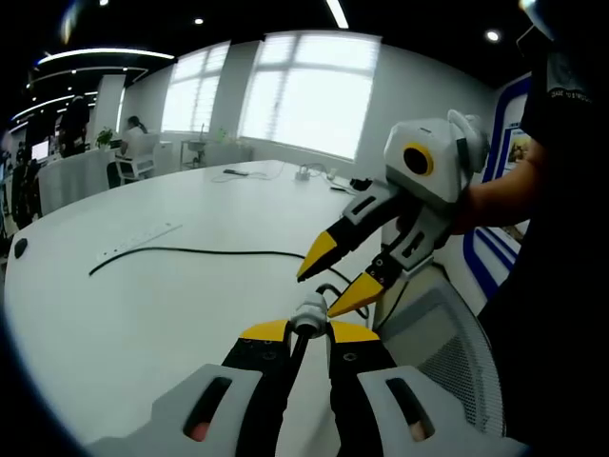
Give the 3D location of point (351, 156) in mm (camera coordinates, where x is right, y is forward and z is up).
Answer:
(534, 2313, 918)

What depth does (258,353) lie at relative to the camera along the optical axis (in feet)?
0.241

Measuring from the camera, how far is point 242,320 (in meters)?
0.309

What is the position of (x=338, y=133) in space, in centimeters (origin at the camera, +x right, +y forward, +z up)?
(37.4, 227.2, 121.0)

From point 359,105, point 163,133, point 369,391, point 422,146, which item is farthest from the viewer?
point 163,133

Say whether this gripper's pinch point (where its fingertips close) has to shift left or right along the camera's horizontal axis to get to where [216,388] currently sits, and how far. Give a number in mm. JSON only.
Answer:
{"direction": "left", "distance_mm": 36}

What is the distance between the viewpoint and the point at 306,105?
2.272 m

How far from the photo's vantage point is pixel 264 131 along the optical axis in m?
2.616

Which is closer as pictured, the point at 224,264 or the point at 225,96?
the point at 224,264

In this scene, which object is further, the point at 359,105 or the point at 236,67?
the point at 236,67

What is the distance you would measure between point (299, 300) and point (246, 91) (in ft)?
10.474

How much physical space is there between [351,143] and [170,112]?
389.5 centimetres

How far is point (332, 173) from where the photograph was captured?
177.0 cm

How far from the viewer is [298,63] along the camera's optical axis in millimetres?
2079

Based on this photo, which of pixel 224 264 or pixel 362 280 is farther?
pixel 224 264

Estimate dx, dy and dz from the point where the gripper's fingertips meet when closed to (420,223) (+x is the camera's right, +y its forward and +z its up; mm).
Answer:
(93, 38, 66)

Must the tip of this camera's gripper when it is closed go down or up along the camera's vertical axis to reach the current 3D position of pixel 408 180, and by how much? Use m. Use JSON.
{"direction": "up", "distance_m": 0.103}

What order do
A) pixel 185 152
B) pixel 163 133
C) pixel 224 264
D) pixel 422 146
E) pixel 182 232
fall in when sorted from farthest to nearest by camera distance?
pixel 163 133
pixel 185 152
pixel 182 232
pixel 224 264
pixel 422 146

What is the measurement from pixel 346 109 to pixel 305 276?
8.265ft

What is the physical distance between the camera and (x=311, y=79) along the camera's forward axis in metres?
2.116

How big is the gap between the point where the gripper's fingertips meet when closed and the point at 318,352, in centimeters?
21.5

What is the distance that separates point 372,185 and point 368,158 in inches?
89.34

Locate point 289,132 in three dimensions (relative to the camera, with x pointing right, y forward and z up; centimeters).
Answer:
(-24.7, 249.2, 133.5)

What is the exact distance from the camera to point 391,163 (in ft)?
0.520

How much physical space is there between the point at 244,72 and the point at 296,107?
119.9 cm

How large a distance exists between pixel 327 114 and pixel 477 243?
2276mm

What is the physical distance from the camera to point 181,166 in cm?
285.4
